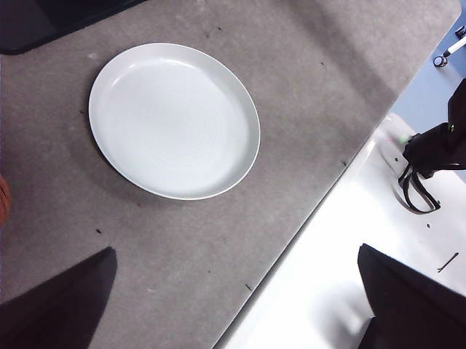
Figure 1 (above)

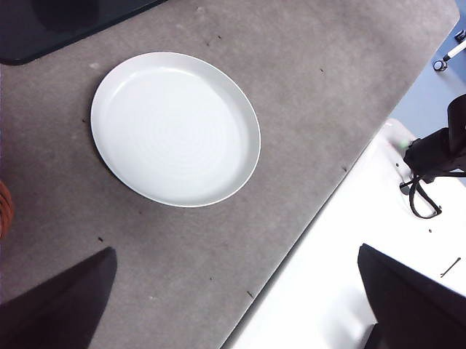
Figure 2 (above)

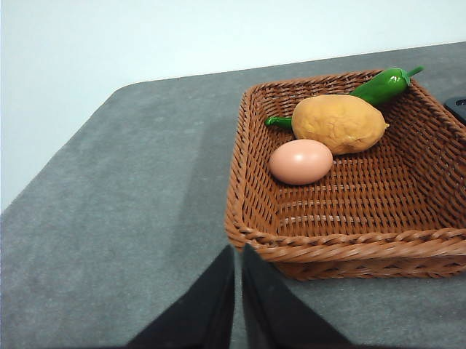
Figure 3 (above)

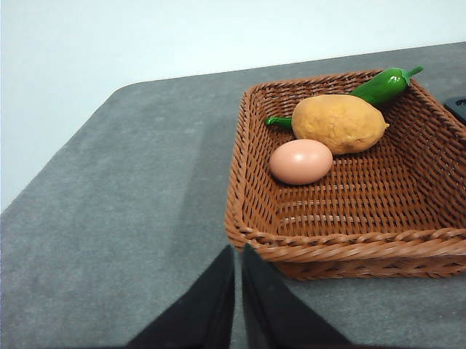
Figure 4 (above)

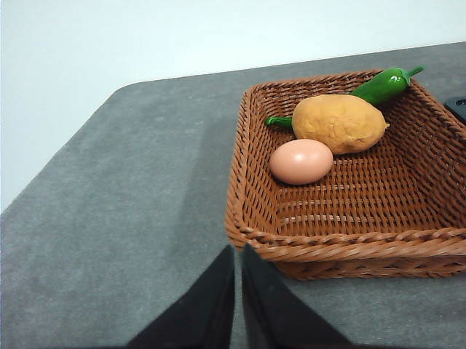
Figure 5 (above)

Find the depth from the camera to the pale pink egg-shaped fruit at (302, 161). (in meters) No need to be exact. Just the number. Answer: 0.30
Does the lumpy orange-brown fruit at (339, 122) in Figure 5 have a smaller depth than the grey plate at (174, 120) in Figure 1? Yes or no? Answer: yes
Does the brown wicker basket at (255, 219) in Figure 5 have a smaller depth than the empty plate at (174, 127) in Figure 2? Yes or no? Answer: yes
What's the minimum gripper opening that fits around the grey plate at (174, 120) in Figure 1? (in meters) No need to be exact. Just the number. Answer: 0.19
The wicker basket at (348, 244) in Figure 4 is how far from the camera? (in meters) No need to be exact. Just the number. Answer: 0.19
